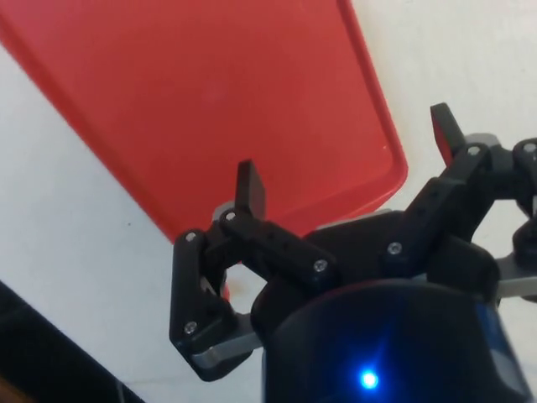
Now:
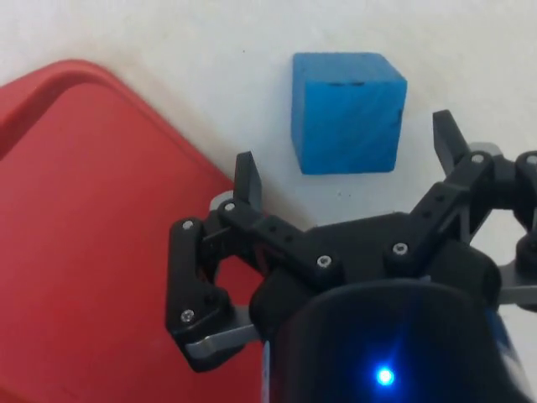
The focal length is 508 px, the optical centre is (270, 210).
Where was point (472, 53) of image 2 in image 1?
out of view
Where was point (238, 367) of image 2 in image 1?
[264, 138]
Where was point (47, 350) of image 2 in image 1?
[118, 73]
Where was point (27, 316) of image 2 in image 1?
[115, 33]
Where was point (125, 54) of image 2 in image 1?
out of view
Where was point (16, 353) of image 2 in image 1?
[91, 67]
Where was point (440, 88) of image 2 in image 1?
out of view
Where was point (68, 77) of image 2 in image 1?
out of view
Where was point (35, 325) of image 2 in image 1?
[118, 44]
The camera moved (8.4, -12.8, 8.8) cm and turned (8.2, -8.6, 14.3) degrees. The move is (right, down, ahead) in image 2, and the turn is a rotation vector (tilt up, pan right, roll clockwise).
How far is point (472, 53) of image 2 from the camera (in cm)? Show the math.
In image 1: out of view, so can't triangulate
Depth ≈ 28.9 cm
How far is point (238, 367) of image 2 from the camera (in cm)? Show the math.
In image 1: (264, 138)
Lens distortion: small
Corrected for the turn = (264, 138) rotated by (-8.2, 8.6, -14.3) degrees = (331, 205)
Parallax in y = 205 - 367 = -162 px
Pixels from centre = 205 - 210 = -5 px
Depth = (focal length · move down - pixels from centre · move ahead) / parallax = (508 · (-12.8) - (-5) · 8.8) / (-162) = (-6502.4 - (-44)) / (-162) = -6458.4 / (-162) = 39.9 cm
